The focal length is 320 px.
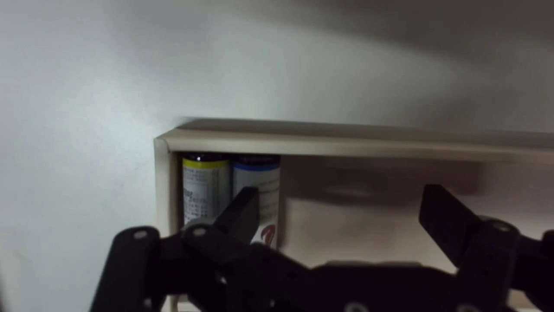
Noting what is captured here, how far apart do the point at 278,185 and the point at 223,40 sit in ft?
0.252

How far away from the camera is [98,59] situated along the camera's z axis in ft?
0.513

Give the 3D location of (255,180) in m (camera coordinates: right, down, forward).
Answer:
(-0.012, 0.011, 0.150)

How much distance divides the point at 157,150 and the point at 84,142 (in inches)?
1.81

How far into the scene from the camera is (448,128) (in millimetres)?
175

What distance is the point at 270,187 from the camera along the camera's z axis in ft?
0.504

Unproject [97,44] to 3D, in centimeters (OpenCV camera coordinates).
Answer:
(-8.9, -5.5, 15.4)

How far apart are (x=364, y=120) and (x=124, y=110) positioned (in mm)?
126

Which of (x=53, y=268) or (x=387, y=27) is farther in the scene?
(x=53, y=268)

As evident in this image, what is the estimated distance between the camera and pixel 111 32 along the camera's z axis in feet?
0.503

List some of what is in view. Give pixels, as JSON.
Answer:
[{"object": "blue band", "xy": [257, 168]}, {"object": "yellow band", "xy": [205, 164]}]

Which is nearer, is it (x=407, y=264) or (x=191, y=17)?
(x=407, y=264)

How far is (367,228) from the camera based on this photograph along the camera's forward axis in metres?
0.187

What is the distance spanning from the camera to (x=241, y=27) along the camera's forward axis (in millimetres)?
156

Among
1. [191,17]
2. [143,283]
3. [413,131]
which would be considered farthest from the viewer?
[413,131]

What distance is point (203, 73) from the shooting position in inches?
6.32

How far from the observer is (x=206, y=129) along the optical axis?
168mm

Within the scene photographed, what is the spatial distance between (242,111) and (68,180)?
10.1 centimetres
